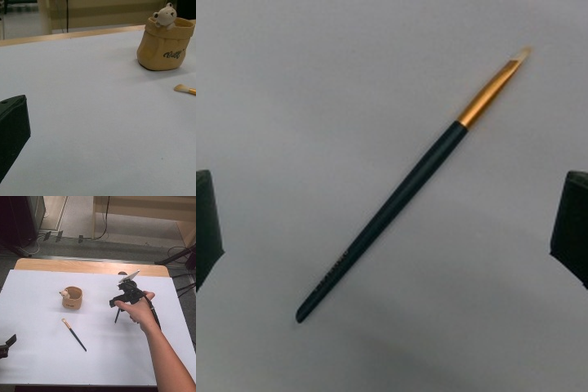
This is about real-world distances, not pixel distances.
pixel x=366, y=98 to pixel x=237, y=252 straight line: 9 cm.
camera range to pixel x=527, y=363: 15 cm.
the dark-handled brush at x=406, y=187 distance from pixel x=546, y=23: 9 cm.
pixel x=320, y=100 → pixel x=484, y=324 length: 12 cm.
lens-to-dark-handled brush at x=406, y=187 distance: 15 cm.
pixel x=527, y=363 → pixel x=406, y=294 length: 6 cm.
pixel x=484, y=324 depth value: 15 cm.
